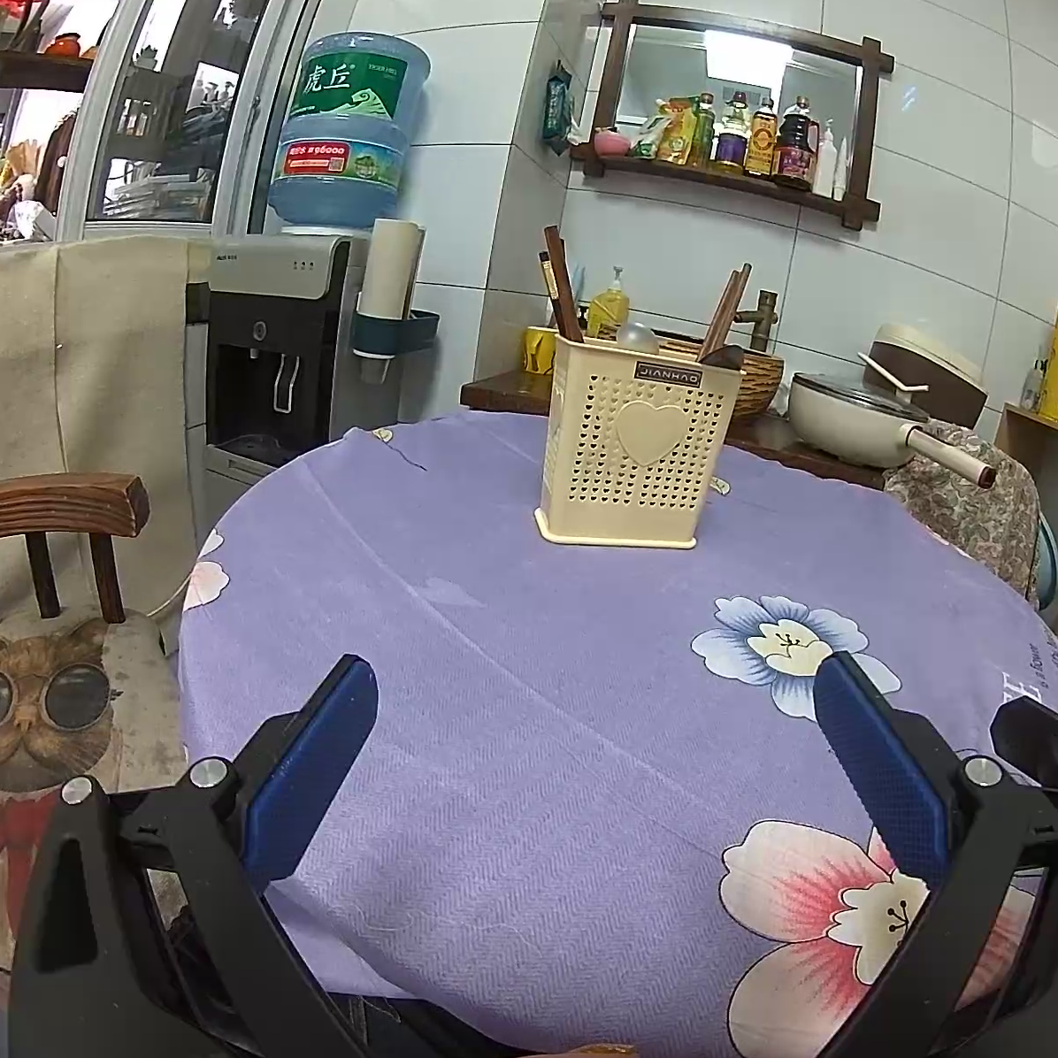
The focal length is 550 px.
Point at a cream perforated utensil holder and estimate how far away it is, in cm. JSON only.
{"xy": [639, 425], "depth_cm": 40.1}
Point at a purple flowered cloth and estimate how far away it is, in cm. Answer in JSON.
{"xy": [594, 825], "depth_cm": 18.7}
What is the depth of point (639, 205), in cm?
123.0
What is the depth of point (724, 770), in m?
0.224
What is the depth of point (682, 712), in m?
0.262
